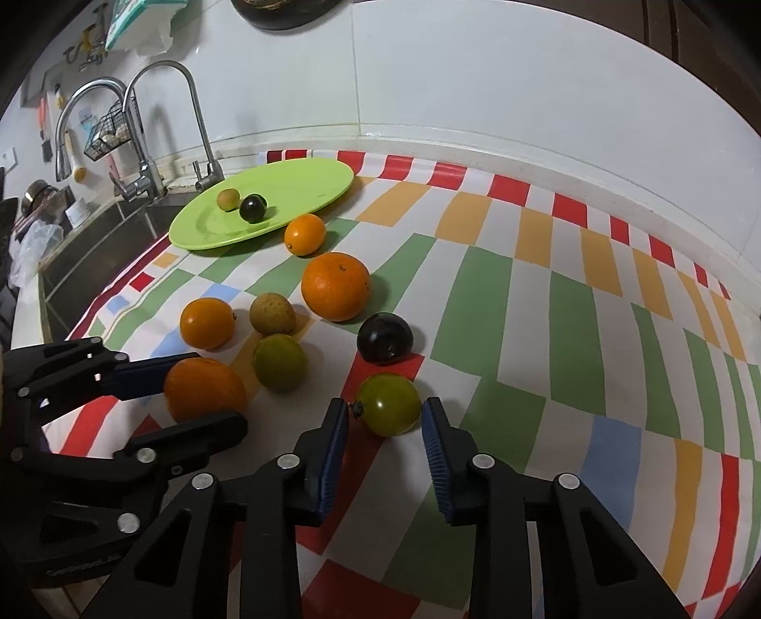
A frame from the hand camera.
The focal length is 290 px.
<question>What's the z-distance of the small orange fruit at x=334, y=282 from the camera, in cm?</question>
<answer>Roughly 15.3 cm.</answer>
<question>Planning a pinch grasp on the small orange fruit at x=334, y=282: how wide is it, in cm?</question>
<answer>Somewhere near 4.0 cm.</answer>
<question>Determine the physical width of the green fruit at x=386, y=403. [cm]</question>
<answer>Looks like 2.8 cm.</answer>
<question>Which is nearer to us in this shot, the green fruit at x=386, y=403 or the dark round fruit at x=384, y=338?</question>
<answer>Looks like the green fruit.</answer>
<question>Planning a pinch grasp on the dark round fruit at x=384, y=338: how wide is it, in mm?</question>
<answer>Looks like 28 mm.</answer>
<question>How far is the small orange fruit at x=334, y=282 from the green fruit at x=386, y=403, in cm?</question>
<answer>About 7.2 cm, straight-line.</answer>
